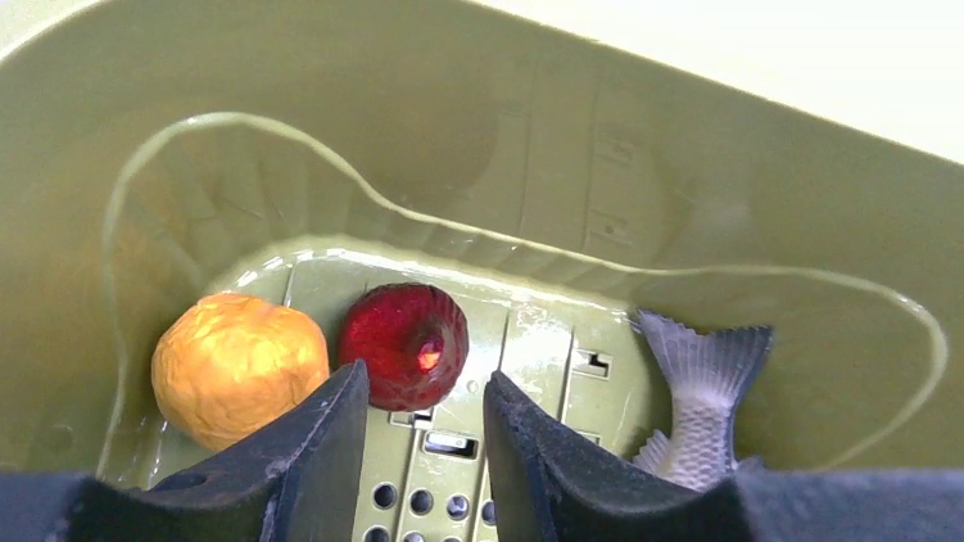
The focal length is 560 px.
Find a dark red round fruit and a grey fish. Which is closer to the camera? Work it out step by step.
Dark red round fruit: at (404, 328), depth: about 18.8 cm
Grey fish: at (710, 365), depth: about 23.3 cm
Depths: 18.8 < 23.3
Closer: dark red round fruit
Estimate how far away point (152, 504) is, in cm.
4.1
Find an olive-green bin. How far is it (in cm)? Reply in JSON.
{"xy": [170, 150], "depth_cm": 13.3}
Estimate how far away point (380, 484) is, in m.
0.23
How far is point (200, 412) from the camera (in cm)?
16.9
